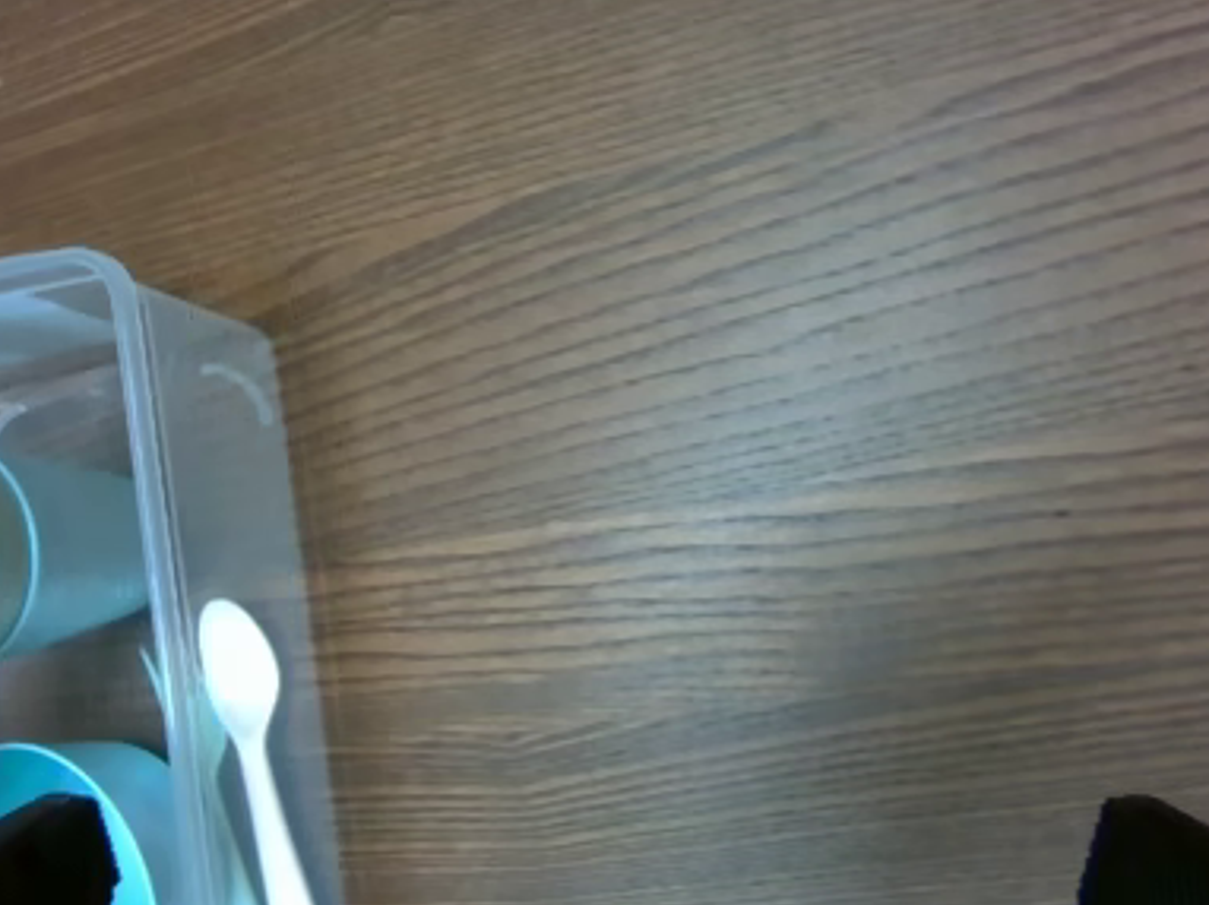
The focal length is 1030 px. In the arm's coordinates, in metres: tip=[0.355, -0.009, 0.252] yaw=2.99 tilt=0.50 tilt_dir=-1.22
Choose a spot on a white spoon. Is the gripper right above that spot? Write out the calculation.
White spoon: pixel (235, 656)
Spot straight below the gripper: (783, 592)
Gap right in the picture ≈ -0.197 m
Gap up in the picture ≈ -0.028 m
Picture right, in the arm's axes = (cos(yaw), sin(yaw)) = (cos(2.99), sin(2.99)) = (-0.989, 0.151)
Picture up, in the arm's axes = (-sin(yaw), cos(yaw)) = (-0.151, -0.989)
Move = gap right × picture right + gap up × picture up = -0.197 × (-0.989, 0.151) + (-0.028) × (-0.151, -0.989) = (0.199, -0.002) m
New position = tip + move = (0.355, -0.009) + (0.199, -0.002) = (0.554, -0.011) m
Distance to move = √(0.199² + (-0.002)²) = 0.199 m
Lined up (within 0.02 m)? 0.199 ≥ 0.02, so no
